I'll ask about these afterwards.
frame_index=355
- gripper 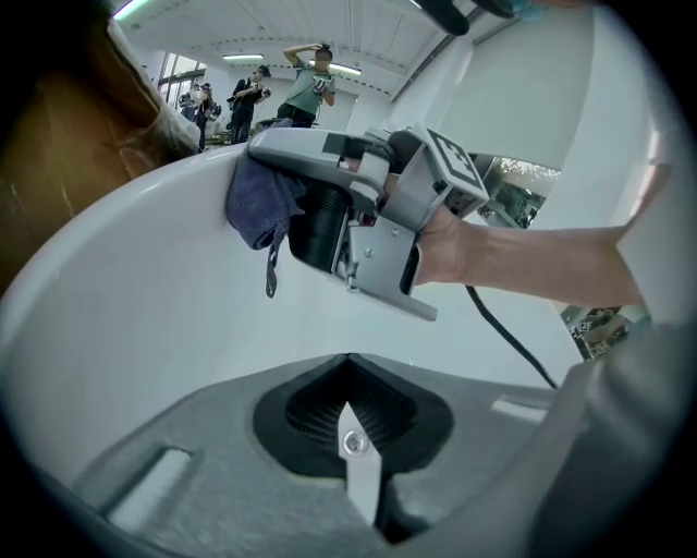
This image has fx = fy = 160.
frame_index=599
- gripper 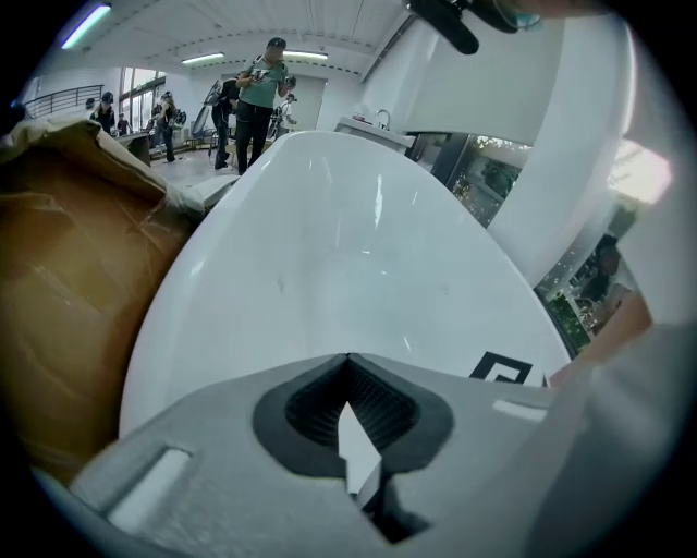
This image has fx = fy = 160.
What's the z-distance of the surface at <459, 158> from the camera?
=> 0.916 metres.
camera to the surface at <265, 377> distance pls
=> 0.057 metres.
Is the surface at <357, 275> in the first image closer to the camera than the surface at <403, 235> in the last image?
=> Yes.
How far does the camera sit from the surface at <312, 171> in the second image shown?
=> 0.660 metres.
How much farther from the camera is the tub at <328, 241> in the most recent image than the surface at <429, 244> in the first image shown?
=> 0.693 metres.
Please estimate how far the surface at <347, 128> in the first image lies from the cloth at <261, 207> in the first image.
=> 6.376 metres.
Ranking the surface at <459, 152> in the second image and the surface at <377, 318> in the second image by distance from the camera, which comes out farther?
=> The surface at <459, 152> in the second image.
